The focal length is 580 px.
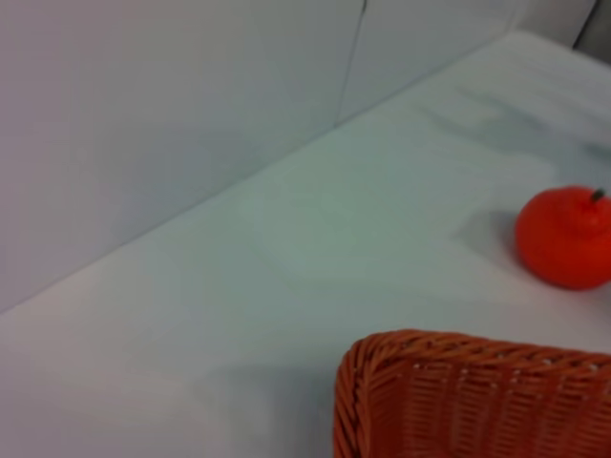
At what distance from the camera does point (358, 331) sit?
1.300 ft

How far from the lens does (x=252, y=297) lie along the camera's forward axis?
403 mm

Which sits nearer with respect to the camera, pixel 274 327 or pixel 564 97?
pixel 274 327

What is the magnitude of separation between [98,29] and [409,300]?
0.271 m

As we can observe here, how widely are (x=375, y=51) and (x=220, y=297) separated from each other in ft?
0.951

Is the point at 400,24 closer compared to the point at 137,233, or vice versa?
the point at 137,233

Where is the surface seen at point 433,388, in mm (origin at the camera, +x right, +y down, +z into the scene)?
(73, 85, 317)

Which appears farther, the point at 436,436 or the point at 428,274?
the point at 428,274

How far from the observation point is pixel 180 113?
377 mm

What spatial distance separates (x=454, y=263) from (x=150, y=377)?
0.818 feet

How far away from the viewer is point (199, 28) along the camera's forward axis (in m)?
0.345

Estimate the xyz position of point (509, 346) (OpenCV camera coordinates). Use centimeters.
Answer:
(11.2, 6.1, 31.2)

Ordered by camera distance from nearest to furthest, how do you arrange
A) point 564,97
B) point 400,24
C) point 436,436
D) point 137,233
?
point 436,436 → point 137,233 → point 400,24 → point 564,97

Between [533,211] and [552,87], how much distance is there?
34.9 cm

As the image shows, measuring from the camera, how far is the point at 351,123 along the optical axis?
23.32 inches

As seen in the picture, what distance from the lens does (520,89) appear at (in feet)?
2.333

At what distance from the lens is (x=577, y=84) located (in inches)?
29.46

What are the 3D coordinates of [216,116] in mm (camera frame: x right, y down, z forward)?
(-58, -81, 410)

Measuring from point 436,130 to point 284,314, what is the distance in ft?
1.003

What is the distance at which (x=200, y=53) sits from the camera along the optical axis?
359 millimetres

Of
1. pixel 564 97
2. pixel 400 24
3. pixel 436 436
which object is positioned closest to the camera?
pixel 436 436

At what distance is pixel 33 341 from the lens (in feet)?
1.149

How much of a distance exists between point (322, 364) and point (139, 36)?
0.222 m
